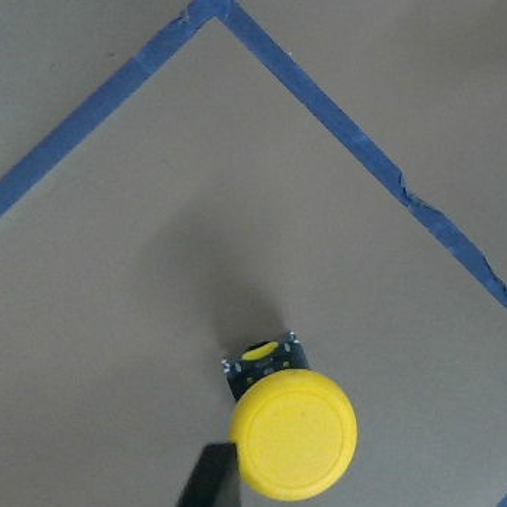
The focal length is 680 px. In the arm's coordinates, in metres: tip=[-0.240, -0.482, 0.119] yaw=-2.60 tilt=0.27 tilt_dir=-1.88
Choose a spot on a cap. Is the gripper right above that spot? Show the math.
Cap: at (295, 427)
Where the gripper would land: (363, 424)
Gap right in the picture ≈ -0.021 m
Gap up in the picture ≈ 0.001 m
Picture right, in the arm's axes = (cos(yaw), sin(yaw)) = (cos(-2.60), sin(-2.60)) = (-0.857, -0.516)
Picture up, in the arm's axes = (-sin(yaw), cos(yaw)) = (0.516, -0.857)
Move = gap right * picture right + gap up * picture up = -0.021 * (-0.857, -0.516) + 0.001 * (0.516, -0.857) = (0.019, 0.010) m
Target = tip + move = (-0.240, -0.482) + (0.019, 0.010) = (-0.221, -0.472) m
Length of the move = sqrt(0.019^2 + 0.010^2) = 0.021 m
Lined up (within 0.02 m)? 0.021 >= 0.02, so no
